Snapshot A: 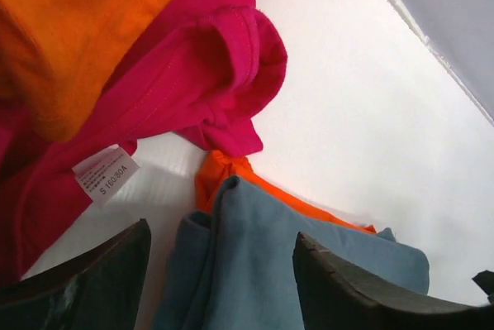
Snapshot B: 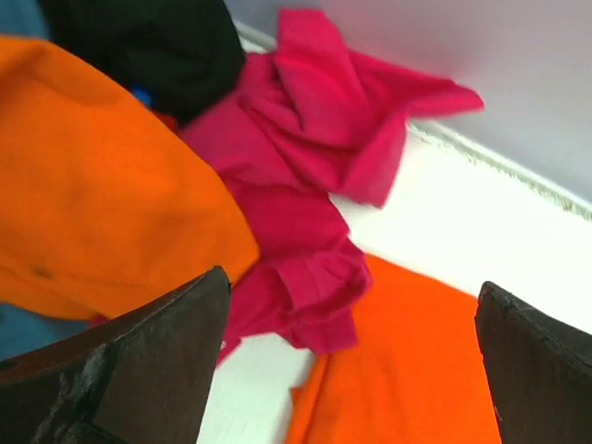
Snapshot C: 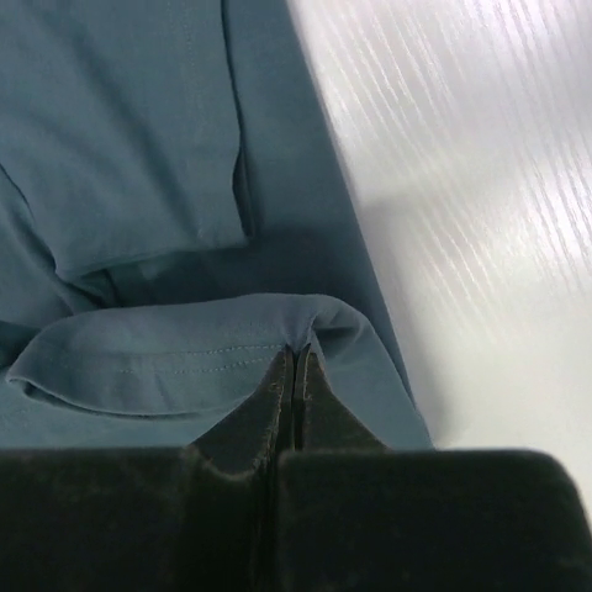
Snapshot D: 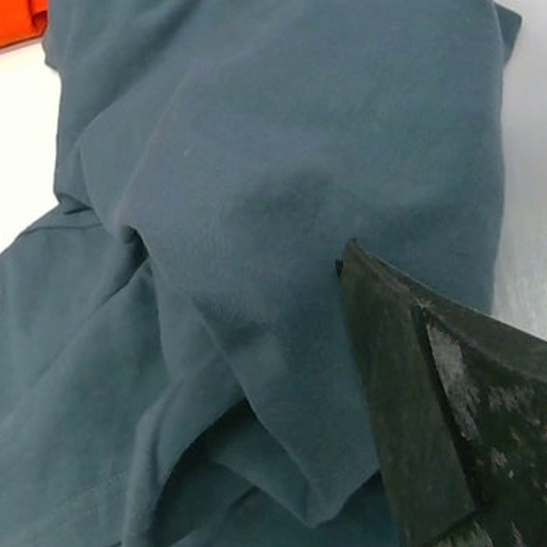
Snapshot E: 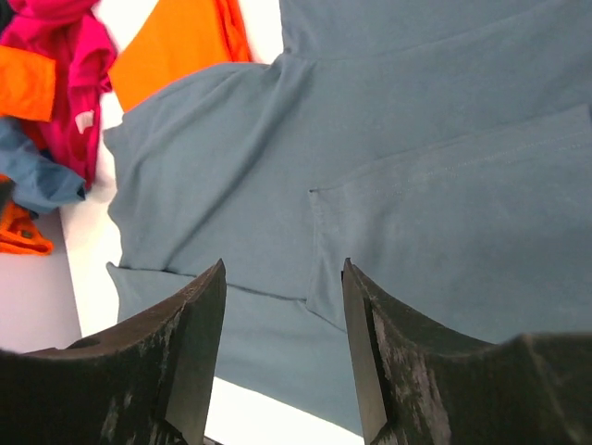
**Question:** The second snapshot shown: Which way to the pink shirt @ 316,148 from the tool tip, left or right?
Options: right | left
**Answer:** left

